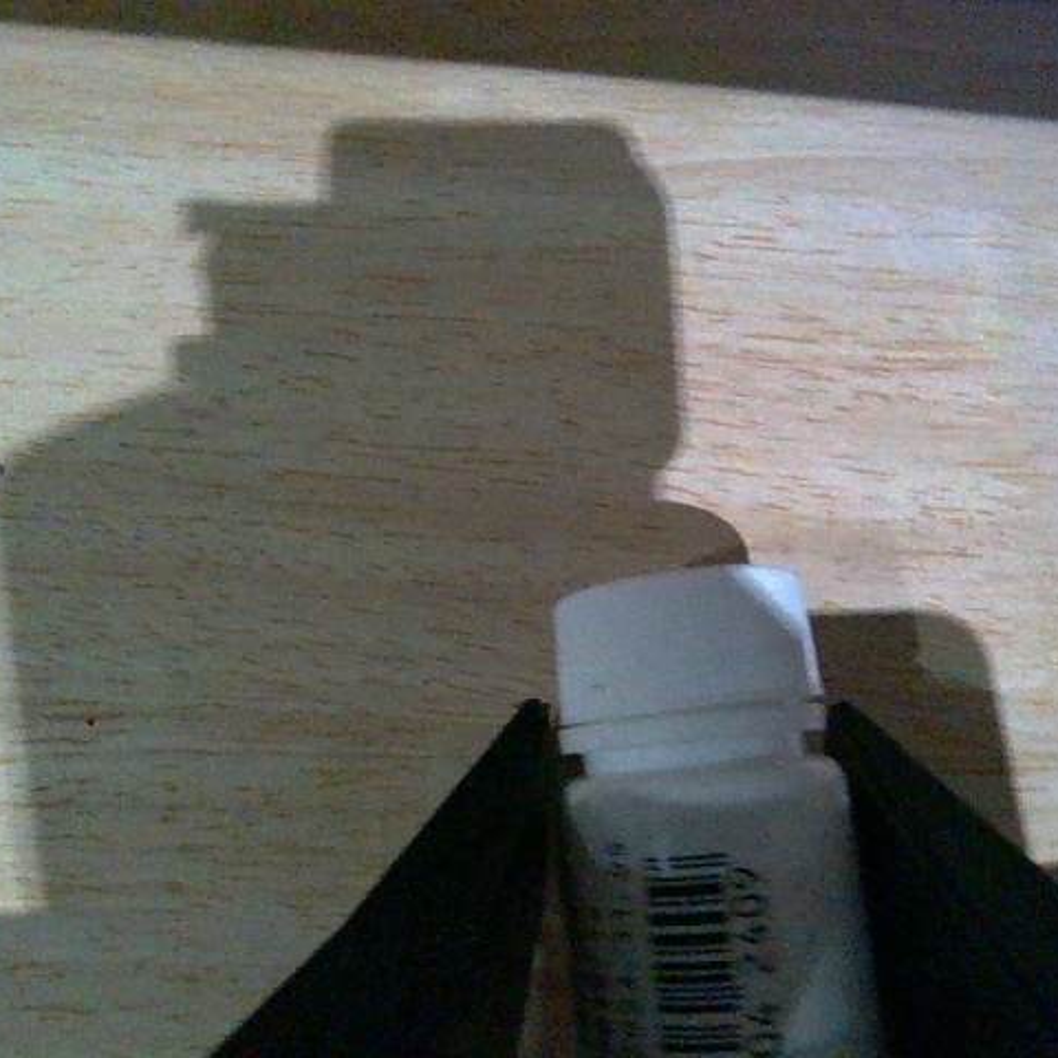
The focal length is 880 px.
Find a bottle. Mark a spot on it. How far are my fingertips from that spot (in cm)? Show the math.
Where the fingertips would meet: at (682, 736), depth: about 10.0 cm
Bottle: at (713, 891), depth: about 7.7 cm
Forward = object depth - fingertip depth = 7.7 - 10.0 = -2.3 cm
Right of the fingertips: about 0.1 cm
Down from the fingertips: about 0.8 cm
Straight-line distance = sqrt(forward^2 + right^2 + down^2) = sqrt((-2.3)^2 + 0.1^2 + 0.8^2) = 2.4 cm
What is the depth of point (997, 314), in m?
0.122
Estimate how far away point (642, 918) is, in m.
0.079
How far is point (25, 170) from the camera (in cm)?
11.8
